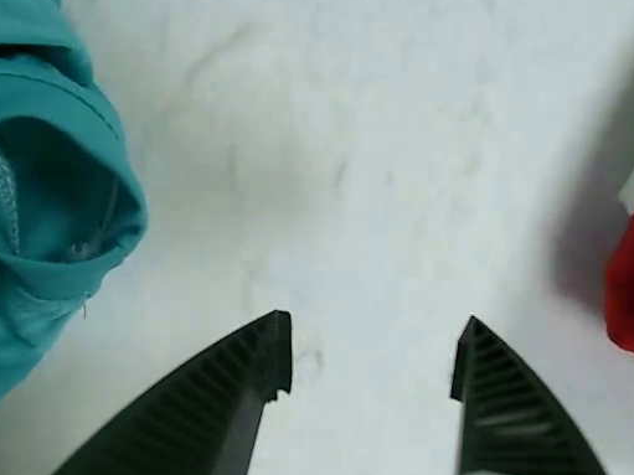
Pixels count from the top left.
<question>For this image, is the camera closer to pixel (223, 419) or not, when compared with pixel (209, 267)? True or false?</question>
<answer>True.</answer>
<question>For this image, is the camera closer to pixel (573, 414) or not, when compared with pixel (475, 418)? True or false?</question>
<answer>False.</answer>
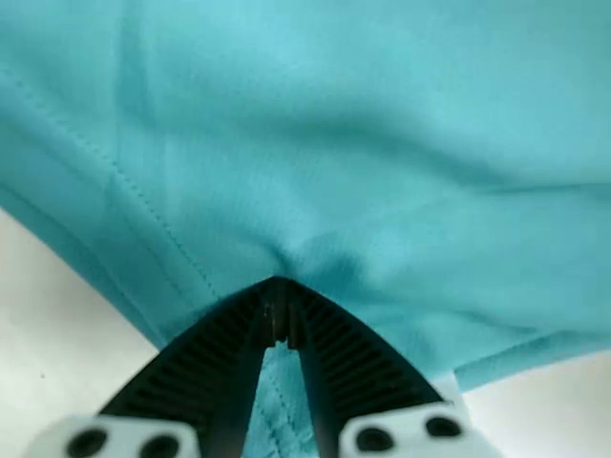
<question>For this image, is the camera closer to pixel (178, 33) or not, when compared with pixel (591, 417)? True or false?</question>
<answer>True.</answer>
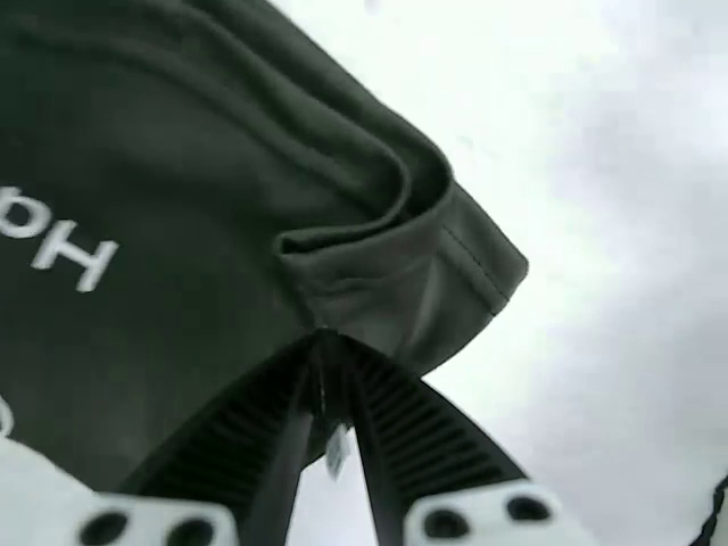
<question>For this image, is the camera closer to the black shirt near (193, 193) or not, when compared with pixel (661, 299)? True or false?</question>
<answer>True.</answer>
